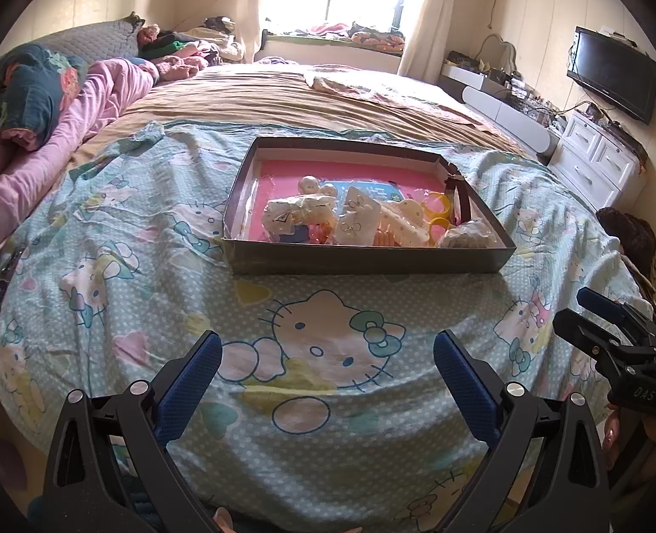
Distance of the Hello Kitty blanket near <318, 353> from the lens, in inches?
7.0
Please report the distance between the lens and the tan sheet near <305, 102>. (in inches)
24.6
is the camera less than 3.5 inches away from the shallow dark cardboard box near <369, 259>
No.
